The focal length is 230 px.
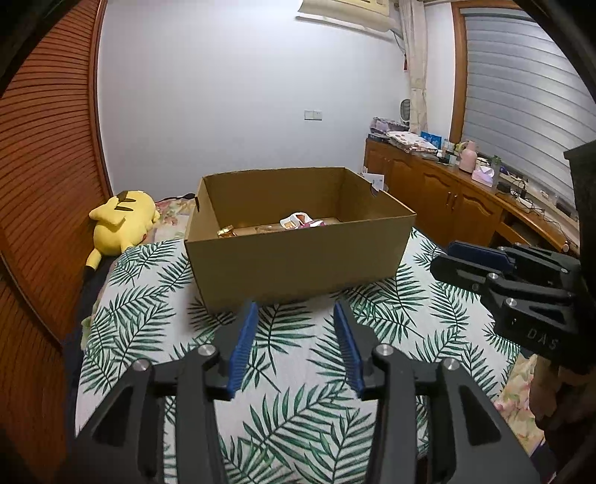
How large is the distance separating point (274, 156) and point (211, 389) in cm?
210.5

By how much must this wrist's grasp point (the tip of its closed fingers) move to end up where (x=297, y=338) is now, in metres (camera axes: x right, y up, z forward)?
(0.002, -0.079, 0.138)

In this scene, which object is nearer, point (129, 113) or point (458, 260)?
point (458, 260)

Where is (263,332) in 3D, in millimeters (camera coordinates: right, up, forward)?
(-41, -107, 274)

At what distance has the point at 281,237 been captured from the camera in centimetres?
24.6

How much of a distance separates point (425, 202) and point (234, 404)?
69.71 inches

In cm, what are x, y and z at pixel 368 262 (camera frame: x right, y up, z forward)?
(10.5, -2.2, 32.0)

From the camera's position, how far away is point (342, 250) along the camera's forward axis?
28.7 cm

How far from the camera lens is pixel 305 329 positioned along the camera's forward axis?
0.28 m

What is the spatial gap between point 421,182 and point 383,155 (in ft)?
1.79

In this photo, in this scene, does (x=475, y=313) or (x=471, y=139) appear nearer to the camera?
(x=475, y=313)

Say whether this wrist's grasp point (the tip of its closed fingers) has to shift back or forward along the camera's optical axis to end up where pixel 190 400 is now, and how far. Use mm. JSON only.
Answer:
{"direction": "back", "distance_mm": 78}

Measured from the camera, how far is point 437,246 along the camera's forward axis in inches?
17.69

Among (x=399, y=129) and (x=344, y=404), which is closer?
(x=344, y=404)

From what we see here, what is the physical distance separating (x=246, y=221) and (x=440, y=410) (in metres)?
0.47

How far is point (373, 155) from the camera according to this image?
205.3cm

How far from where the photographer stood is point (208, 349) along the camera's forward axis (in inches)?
3.01

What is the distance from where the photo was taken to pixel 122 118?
1284mm

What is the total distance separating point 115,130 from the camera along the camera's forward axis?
1.31 meters

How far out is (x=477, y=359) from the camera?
218mm

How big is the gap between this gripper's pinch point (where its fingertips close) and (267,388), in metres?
0.14

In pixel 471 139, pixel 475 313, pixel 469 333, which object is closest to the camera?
pixel 469 333

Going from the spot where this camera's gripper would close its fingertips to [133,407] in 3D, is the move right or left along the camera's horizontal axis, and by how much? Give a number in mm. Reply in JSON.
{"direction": "left", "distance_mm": 50}

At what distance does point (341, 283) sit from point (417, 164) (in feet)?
5.35

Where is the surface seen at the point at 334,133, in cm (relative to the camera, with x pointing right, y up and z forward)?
(36.7, 109.4, 198.8)

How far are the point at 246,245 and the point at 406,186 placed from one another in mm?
1816

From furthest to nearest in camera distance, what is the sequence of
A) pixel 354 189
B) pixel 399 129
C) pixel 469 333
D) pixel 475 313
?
pixel 399 129 → pixel 354 189 → pixel 475 313 → pixel 469 333
